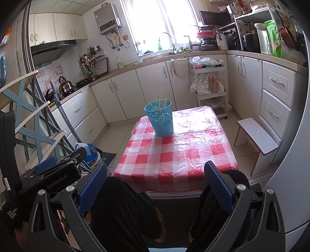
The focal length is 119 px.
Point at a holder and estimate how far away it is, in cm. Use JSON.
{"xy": [160, 119], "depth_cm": 55.2}
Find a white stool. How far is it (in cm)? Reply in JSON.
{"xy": [257, 138], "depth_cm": 57.6}
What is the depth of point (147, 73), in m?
1.379
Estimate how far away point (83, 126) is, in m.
1.360
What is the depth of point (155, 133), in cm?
62.8
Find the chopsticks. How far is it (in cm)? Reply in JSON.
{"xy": [161, 103], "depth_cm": 62.2}
